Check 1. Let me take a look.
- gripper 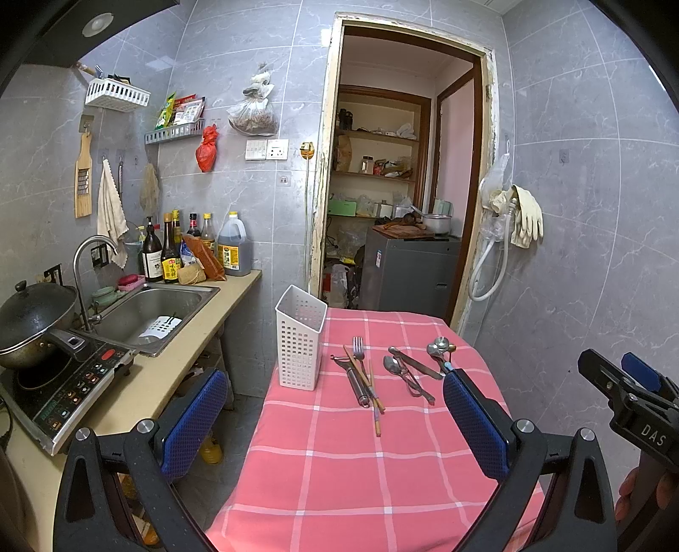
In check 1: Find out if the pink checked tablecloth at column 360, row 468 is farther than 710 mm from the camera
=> No.
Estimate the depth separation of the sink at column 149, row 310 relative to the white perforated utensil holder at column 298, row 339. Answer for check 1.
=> 369 mm.
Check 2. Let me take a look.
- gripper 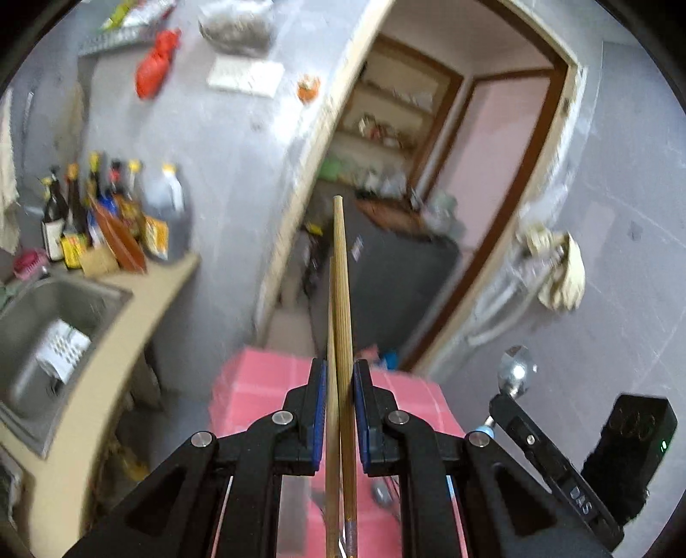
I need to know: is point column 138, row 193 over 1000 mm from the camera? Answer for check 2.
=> No.
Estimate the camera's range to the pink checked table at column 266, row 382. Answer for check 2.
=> 440 mm.
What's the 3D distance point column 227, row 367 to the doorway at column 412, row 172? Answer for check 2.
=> 1787 mm.
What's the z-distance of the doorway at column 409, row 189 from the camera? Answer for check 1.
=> 2183 mm.
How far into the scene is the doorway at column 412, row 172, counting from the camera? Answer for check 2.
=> 1730 mm.
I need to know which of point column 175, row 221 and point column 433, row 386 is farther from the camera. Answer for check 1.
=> Point column 175, row 221.
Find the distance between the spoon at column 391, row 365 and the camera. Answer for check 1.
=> 553 mm.
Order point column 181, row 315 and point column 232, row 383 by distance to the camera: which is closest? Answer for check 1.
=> Point column 181, row 315.
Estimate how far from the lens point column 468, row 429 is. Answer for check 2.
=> 875 mm.
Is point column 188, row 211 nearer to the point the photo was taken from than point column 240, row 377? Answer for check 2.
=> No.
